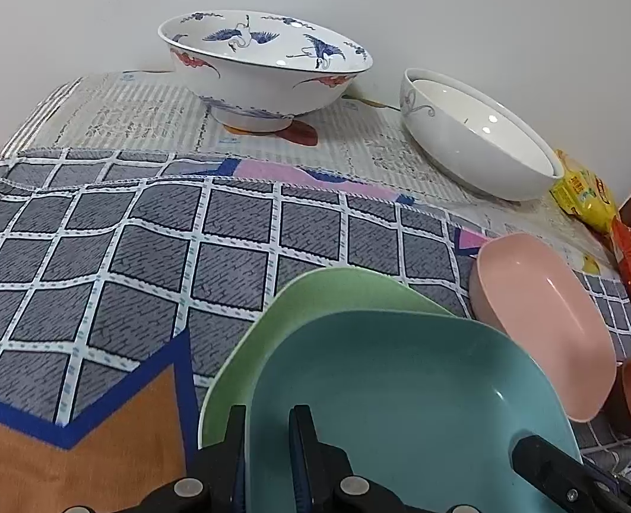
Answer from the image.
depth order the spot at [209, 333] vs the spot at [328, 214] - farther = spot at [328, 214]
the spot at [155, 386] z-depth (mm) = 134
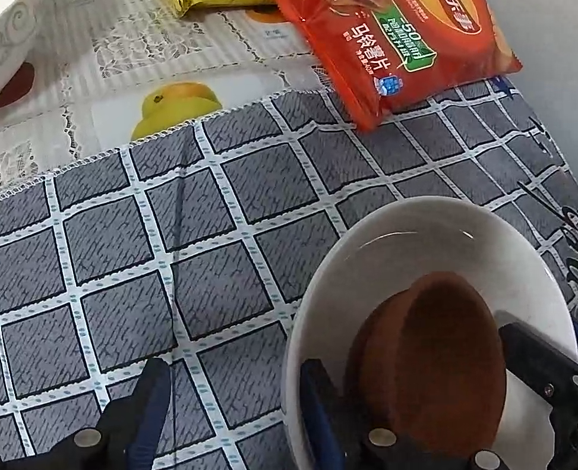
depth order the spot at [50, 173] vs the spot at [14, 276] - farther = spot at [50, 173]
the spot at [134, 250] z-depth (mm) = 149
